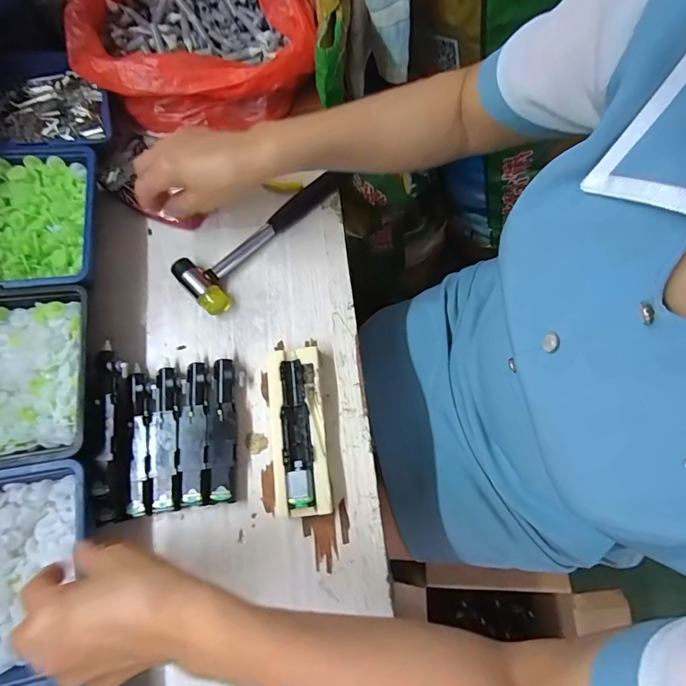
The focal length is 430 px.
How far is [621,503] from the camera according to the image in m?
0.213

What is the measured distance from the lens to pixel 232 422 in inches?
14.65

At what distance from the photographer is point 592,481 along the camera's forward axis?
22.9 cm

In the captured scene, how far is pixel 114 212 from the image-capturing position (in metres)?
0.458

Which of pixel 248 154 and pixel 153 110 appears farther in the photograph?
pixel 153 110

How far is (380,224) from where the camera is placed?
0.773m

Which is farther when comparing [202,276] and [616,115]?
[202,276]

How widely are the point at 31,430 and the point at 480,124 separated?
1.496 ft

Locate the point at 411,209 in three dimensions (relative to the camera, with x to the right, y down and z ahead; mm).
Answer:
(122, -237, 768)

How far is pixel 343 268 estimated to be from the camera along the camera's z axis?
1.413ft

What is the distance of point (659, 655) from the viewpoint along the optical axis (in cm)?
18.5

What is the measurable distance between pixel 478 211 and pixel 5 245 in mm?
806

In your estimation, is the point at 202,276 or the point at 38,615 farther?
the point at 202,276

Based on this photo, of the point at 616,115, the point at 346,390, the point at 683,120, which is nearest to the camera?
the point at 683,120

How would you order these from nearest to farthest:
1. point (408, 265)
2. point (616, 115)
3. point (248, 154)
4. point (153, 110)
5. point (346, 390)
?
point (616, 115) < point (248, 154) < point (346, 390) < point (153, 110) < point (408, 265)

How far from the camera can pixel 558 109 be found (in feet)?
0.939

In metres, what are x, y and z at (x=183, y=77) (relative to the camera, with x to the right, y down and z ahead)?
(-0.153, -0.256, 0.414)

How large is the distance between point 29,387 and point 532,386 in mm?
387

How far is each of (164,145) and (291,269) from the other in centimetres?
15.1

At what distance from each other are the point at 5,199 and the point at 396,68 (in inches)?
16.29

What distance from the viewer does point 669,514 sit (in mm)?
194

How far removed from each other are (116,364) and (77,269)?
95 mm

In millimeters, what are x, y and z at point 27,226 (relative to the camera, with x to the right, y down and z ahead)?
(-284, -105, 389)
